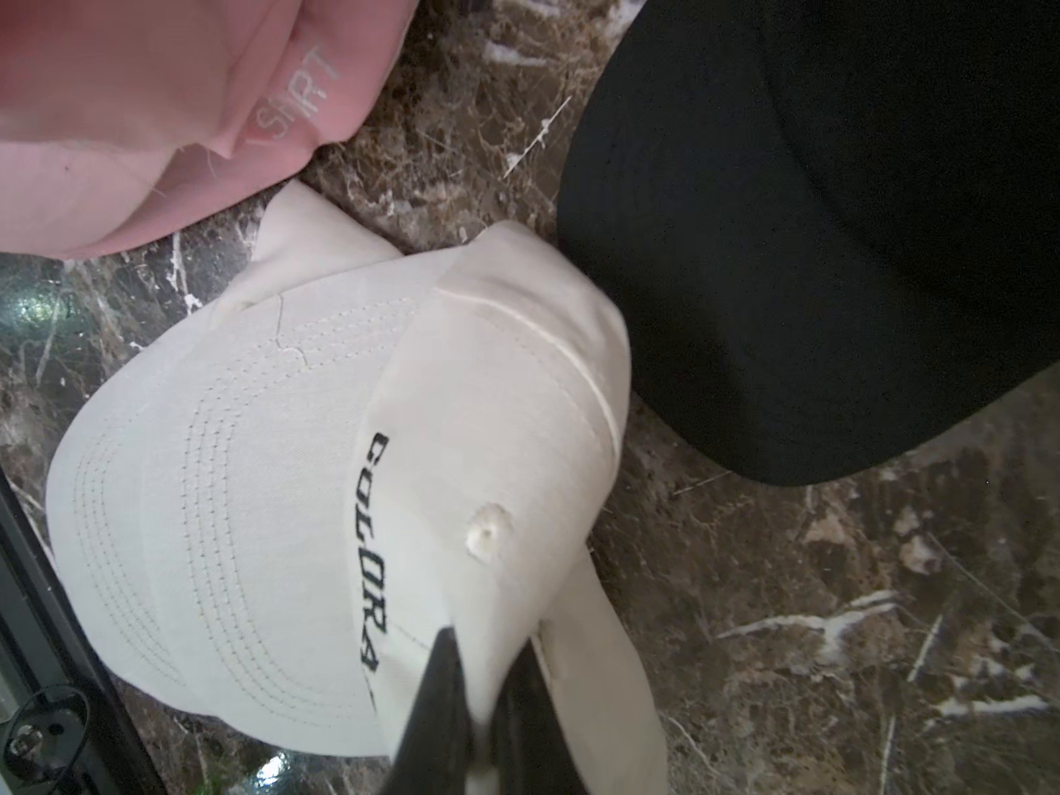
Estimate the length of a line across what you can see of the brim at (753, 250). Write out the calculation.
Physical size ≈ 16.9 cm
Opposite edges: (590, 100), (946, 427)
Size in pixels = √((946 − 590)² + (427 − 100)²) = 483 px
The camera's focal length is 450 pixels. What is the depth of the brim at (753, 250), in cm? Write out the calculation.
Depth = focal length × physical size ÷ size in pixels = 450 × 16.9 ÷ 483 = 15.7 cm
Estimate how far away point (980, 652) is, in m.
0.181
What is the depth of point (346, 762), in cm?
23.2
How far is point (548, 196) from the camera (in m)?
0.171
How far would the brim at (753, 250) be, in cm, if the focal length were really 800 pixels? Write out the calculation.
Depth = focal length × physical size ÷ size in pixels = 800 × 16.9 ÷ 483 = 28.0 cm
